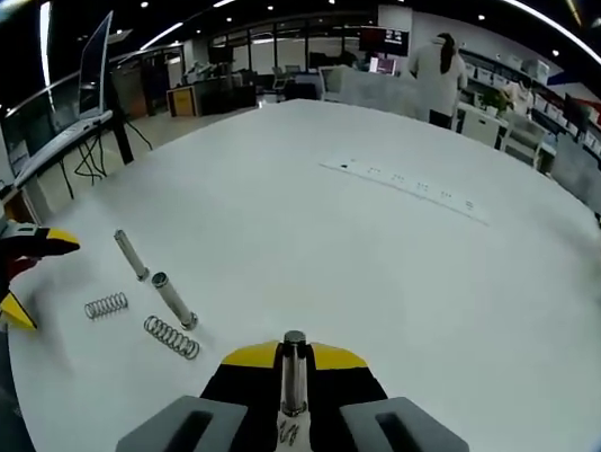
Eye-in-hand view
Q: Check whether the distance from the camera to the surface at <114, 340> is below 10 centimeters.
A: No
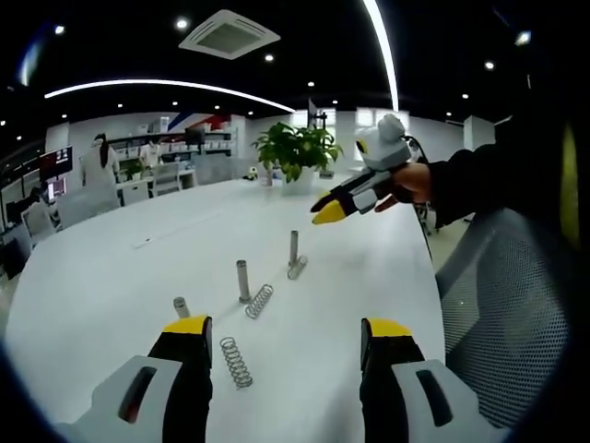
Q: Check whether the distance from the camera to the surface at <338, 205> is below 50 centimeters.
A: Yes
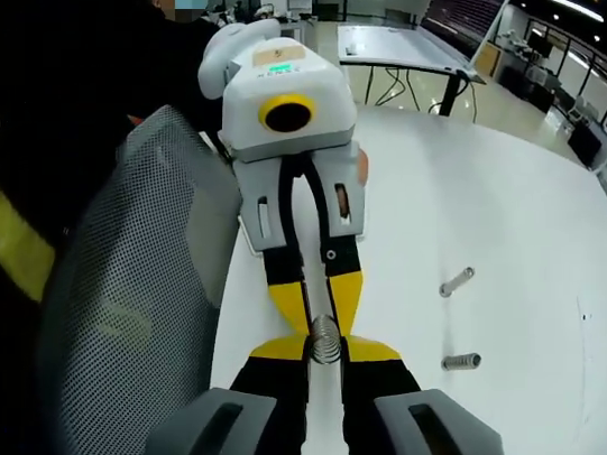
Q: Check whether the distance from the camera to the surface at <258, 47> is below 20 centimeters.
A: Yes
